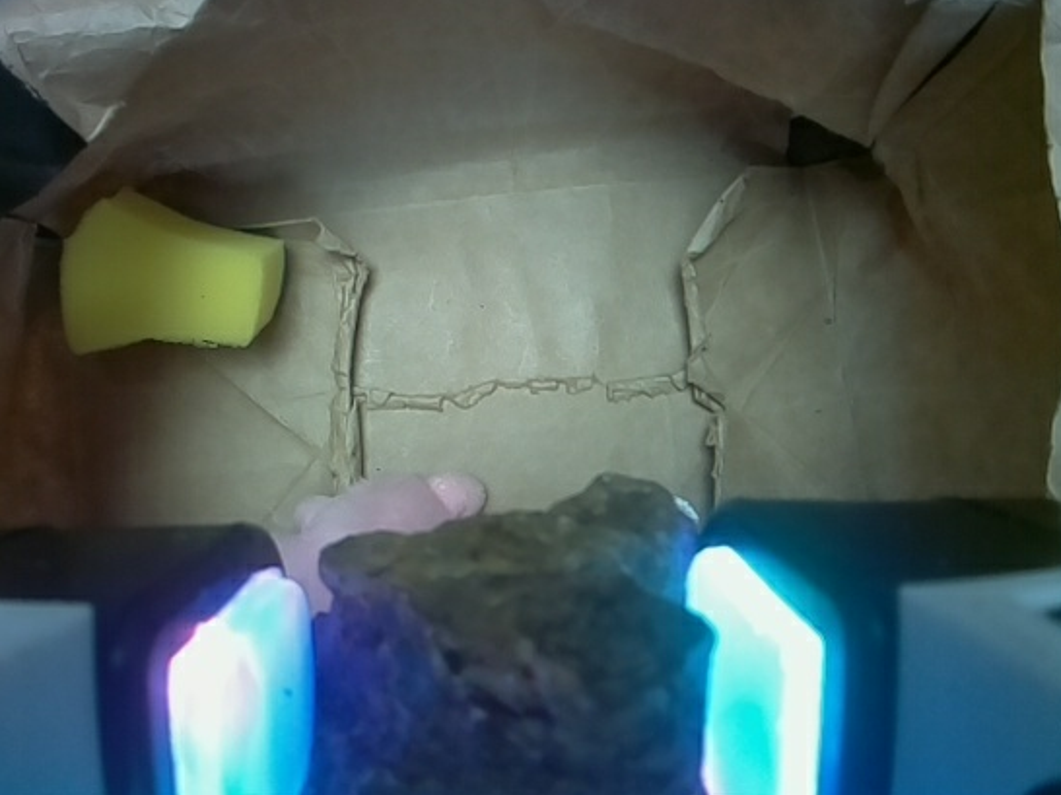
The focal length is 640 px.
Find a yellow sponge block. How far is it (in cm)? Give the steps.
Pixel: (148, 273)
Edges: (60, 274), (285, 263)
Span in the image = √((285 − 60)² + (274 − 263)²) = 225 px
True span ≈ 5.7 cm
Distance from the camera = focal length × true span / span in the image = 640 × 5.7 / 225 = 16.2 cm
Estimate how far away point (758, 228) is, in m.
0.20
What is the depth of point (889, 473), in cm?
19.3
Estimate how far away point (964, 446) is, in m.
0.17
